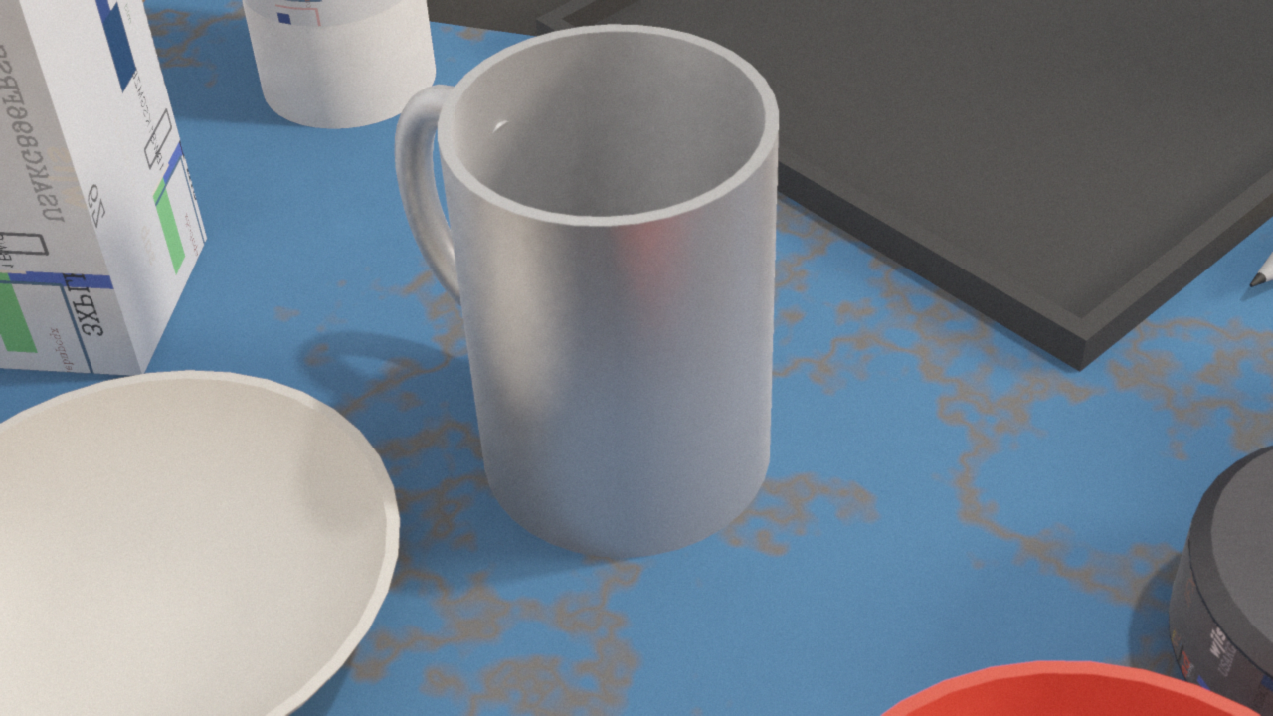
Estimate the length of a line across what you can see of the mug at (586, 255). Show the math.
Actual size ≈ 13.1 cm
Endpoints: (586, 26), (586, 554)
Size in the image = 554 - 26 = 528 px
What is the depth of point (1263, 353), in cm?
47.5
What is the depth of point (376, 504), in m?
0.415
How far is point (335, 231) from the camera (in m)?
0.529
